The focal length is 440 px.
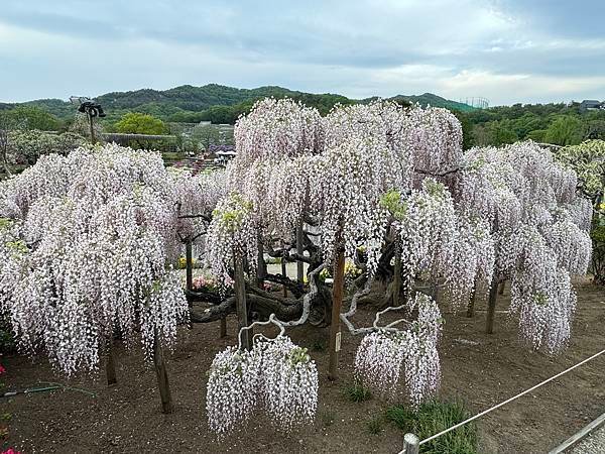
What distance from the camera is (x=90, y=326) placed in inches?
153

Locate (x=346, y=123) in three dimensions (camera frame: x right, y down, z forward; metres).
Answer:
(0.59, -1.38, 5.89)

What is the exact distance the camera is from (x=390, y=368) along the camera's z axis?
4.40 meters

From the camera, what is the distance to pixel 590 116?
152 feet

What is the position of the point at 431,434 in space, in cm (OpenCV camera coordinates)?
(125, 201, 429)

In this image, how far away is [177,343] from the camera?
21.0 feet

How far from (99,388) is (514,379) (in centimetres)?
521

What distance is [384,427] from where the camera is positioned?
455cm

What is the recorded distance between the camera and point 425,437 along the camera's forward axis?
4.30m

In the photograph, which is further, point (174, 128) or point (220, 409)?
point (174, 128)

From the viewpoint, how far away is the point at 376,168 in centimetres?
434

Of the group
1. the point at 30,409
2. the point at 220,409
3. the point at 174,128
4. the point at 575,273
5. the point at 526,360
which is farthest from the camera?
the point at 174,128

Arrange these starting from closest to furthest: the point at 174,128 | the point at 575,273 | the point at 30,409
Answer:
the point at 30,409 < the point at 575,273 < the point at 174,128

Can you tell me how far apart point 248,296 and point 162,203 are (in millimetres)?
1817

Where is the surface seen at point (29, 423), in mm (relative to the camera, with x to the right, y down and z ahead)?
(-2853, 2051, 4613)

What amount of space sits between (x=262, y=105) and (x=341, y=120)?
1.07 metres

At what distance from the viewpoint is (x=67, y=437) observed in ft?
14.4

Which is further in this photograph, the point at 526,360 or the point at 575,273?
the point at 575,273

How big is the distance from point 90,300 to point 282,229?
228 cm

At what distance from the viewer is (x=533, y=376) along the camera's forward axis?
19.2 feet

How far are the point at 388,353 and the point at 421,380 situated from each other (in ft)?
1.36

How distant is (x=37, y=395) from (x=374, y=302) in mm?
5137

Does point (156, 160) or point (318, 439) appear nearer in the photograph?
point (318, 439)
